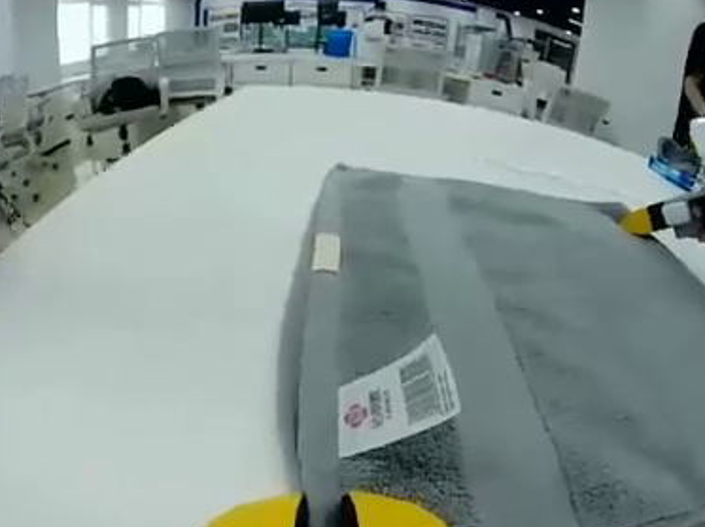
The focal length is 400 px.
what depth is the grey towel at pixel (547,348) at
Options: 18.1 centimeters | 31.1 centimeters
18.1 centimeters
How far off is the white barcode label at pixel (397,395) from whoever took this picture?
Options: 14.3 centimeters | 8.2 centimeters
14.3 centimeters
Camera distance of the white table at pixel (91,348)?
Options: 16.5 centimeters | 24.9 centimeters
16.5 centimeters
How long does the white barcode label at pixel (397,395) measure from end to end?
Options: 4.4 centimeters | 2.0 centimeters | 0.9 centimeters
4.4 centimeters
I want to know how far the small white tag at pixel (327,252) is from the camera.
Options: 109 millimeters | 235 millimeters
235 millimeters
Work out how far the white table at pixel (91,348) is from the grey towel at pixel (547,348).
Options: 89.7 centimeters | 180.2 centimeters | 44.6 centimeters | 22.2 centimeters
22.2 centimeters
